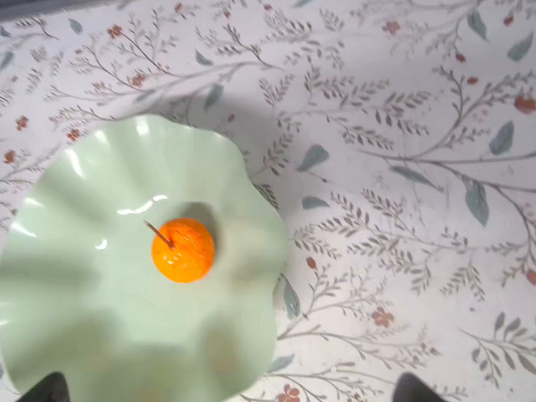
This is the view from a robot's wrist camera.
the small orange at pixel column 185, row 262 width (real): 50 millimeters.
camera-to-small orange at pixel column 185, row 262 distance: 253 millimeters.
